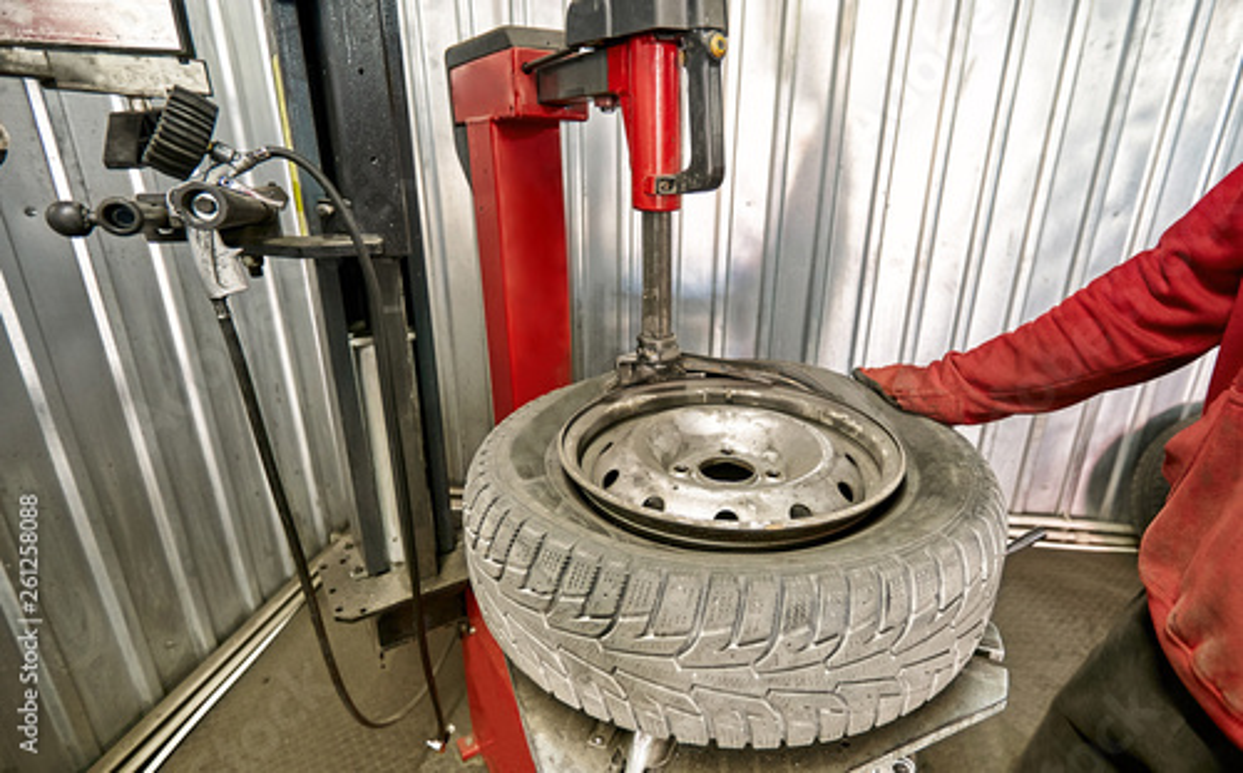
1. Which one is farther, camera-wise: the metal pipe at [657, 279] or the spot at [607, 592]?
The metal pipe at [657, 279] is the farther one.
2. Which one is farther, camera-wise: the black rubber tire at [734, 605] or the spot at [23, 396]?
The spot at [23, 396] is the farther one.
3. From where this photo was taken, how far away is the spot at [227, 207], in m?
The spot at [227, 207] sits about 0.864 m away.
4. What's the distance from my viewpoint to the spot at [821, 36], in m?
Its depth is about 1.669 m.
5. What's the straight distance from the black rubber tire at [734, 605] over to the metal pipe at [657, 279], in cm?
Looks like 55.3 cm.
